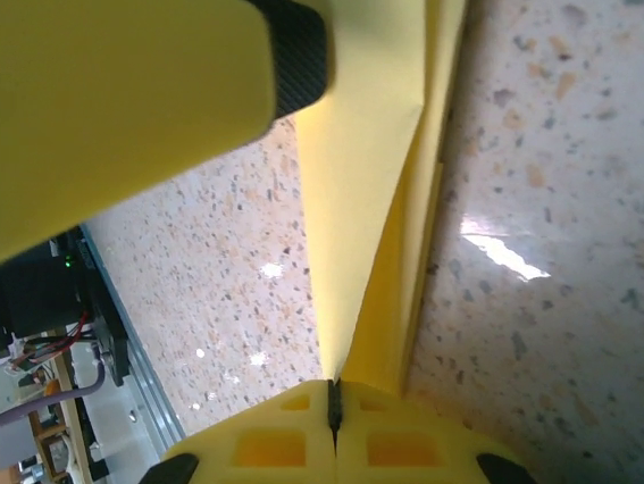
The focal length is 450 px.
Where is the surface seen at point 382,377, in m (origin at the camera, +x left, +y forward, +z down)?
(-0.012, 0.091, 0.028)

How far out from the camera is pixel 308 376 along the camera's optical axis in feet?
0.40

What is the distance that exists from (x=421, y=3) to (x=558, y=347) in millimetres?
53

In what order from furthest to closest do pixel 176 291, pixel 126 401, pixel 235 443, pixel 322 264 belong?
pixel 126 401 → pixel 176 291 → pixel 322 264 → pixel 235 443

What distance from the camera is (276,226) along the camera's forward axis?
0.12 metres

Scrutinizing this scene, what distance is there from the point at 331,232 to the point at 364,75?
33mm

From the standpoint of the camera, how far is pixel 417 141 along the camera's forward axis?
71 millimetres

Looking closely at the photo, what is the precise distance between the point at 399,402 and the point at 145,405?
12.00 inches

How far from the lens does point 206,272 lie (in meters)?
0.17

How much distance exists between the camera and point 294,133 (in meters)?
0.10

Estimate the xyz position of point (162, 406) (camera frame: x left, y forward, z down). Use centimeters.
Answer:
(10.2, 28.7, 10.6)

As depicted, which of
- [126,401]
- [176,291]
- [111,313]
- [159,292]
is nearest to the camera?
[176,291]

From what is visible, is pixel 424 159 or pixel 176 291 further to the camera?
pixel 176 291

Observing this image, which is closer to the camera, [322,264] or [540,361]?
[540,361]

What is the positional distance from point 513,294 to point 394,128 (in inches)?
1.27

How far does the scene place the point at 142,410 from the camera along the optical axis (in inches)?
13.54

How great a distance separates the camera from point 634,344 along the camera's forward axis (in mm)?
54

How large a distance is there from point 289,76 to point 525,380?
0.06 meters

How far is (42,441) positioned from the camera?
2.07 meters

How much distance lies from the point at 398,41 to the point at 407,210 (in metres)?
0.03

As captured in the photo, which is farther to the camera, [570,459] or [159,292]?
[159,292]

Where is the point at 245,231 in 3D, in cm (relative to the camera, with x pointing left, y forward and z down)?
(2.3, 13.4, -0.3)

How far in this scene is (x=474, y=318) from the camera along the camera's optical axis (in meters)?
0.07
